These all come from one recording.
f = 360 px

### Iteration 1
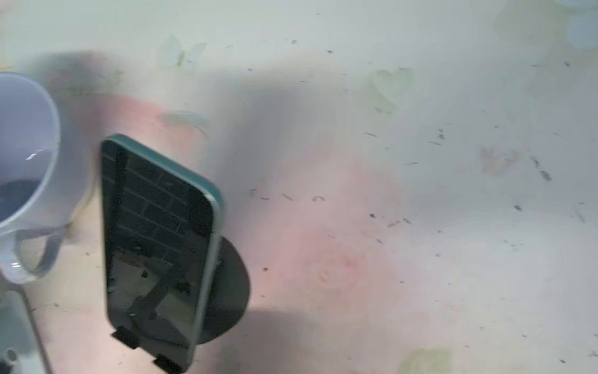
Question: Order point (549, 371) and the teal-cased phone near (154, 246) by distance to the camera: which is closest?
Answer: The teal-cased phone near (154, 246) sits closer.


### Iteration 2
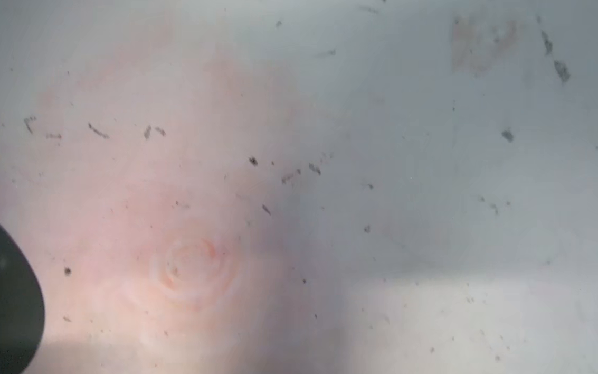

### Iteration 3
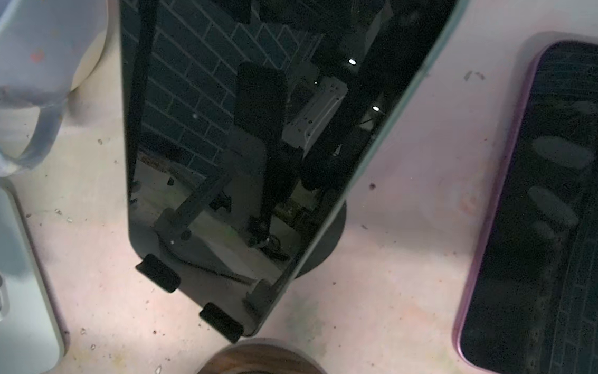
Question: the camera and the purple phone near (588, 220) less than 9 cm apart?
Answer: no

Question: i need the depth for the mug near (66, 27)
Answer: It's roughly 15.8 cm from the lens.

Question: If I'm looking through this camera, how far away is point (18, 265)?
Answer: That's 19.1 cm.

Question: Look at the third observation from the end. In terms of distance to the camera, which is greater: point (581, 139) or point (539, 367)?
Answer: That would be point (581, 139).

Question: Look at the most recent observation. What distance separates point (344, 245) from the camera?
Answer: I'd estimate 19.0 cm.

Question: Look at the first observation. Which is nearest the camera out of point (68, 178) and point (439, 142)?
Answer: Point (68, 178) is closer.

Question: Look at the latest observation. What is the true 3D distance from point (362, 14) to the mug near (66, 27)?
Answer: Approximately 15.1 cm.

